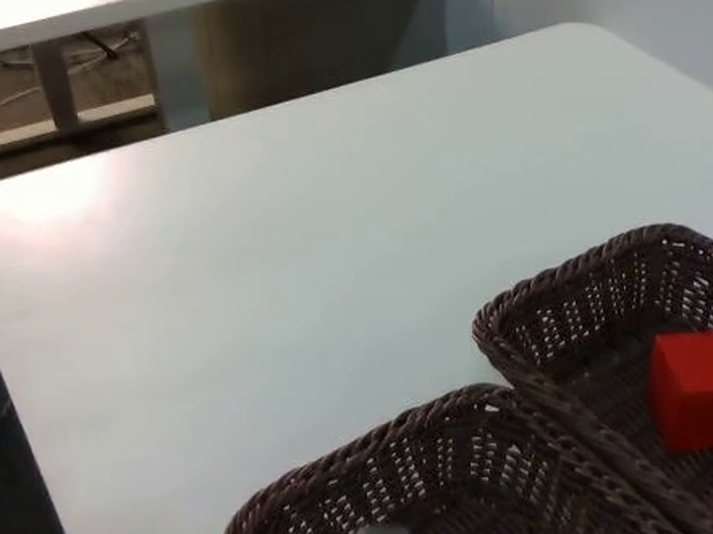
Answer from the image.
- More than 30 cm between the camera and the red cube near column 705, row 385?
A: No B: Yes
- B: Yes
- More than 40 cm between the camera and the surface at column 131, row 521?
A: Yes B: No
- A: Yes
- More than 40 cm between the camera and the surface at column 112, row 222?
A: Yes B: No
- A: Yes
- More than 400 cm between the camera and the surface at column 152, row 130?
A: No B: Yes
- A: No
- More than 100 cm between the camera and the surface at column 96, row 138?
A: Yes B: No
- A: Yes
